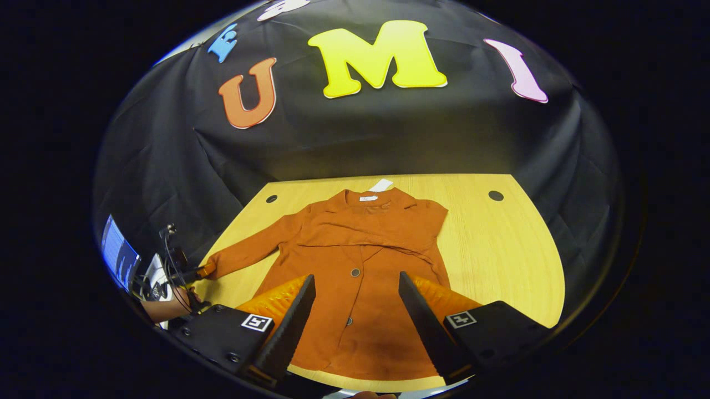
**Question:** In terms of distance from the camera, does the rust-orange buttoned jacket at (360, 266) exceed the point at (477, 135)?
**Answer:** no

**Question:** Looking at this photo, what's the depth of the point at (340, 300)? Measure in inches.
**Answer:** 11.7

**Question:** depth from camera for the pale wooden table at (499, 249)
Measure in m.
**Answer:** 0.309

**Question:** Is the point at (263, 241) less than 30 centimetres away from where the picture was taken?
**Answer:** no

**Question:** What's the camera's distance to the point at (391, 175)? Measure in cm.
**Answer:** 65.9

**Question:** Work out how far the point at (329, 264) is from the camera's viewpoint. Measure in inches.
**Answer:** 15.0

